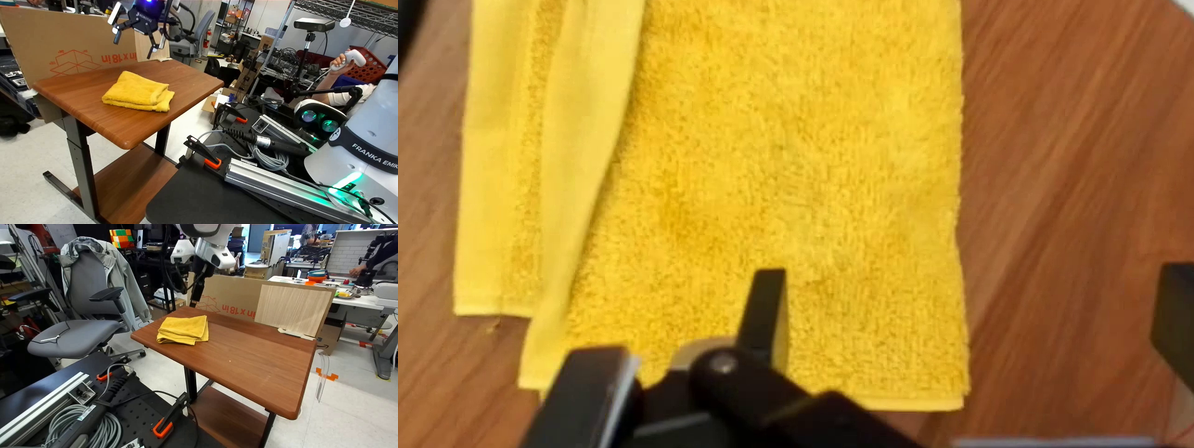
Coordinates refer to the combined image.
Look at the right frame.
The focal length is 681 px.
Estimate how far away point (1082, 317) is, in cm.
28.4
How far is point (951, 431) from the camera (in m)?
0.271
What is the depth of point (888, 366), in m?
0.261
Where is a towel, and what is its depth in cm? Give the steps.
Location: (791, 129)
Opposite edges: (461, 139), (961, 166)
Apparent size = √((961 - 461)² + (166 - 139)²) = 501 px
Physical size ≈ 17.7 cm
Depth = focal length × physical size / apparent size = 681 × 17.7 / 501 = 24.1 cm
